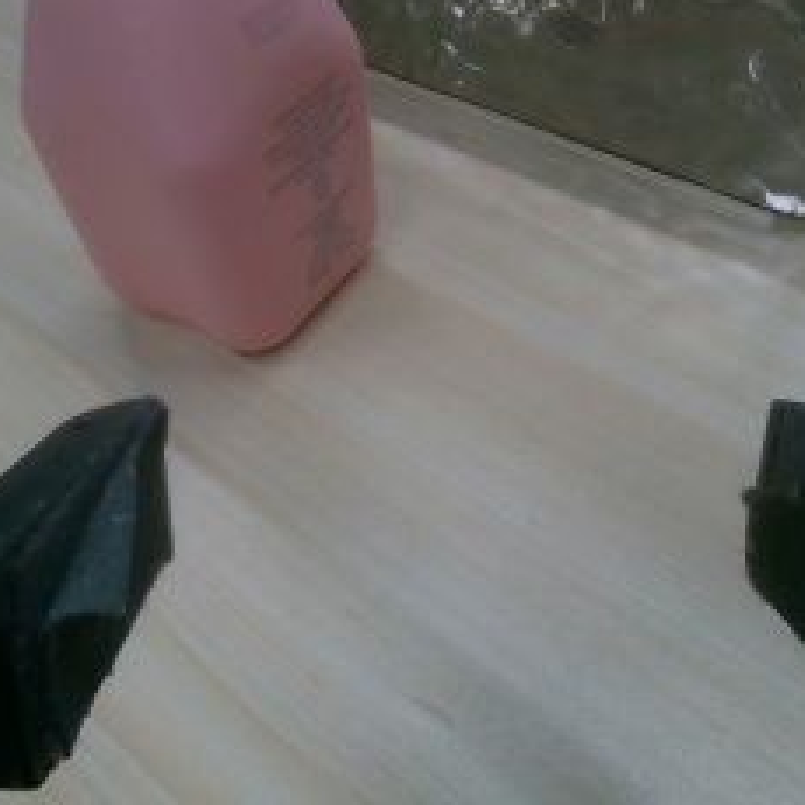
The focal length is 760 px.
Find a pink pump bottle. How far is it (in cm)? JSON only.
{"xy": [194, 85], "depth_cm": 15.5}
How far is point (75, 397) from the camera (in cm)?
21.1
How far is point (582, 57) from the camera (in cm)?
24.1
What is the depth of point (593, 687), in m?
0.15
